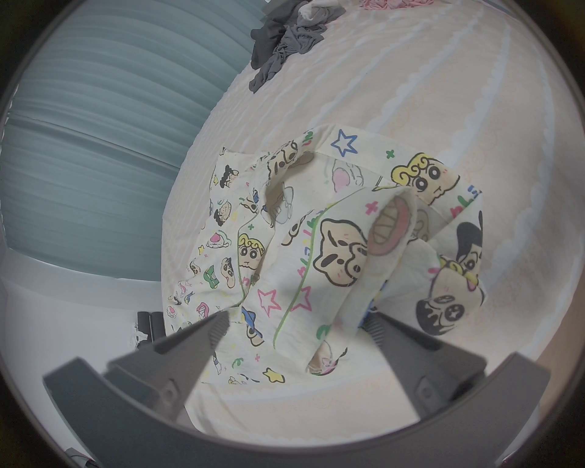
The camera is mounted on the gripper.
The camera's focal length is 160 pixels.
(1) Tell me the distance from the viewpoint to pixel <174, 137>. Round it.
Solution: Approximately 97 centimetres.
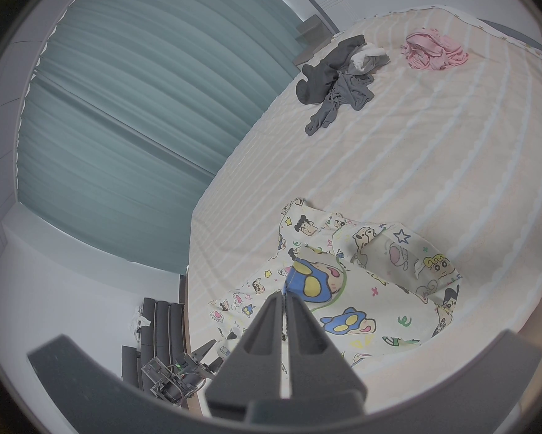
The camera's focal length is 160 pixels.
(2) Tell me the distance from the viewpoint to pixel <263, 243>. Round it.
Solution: Approximately 48 centimetres.
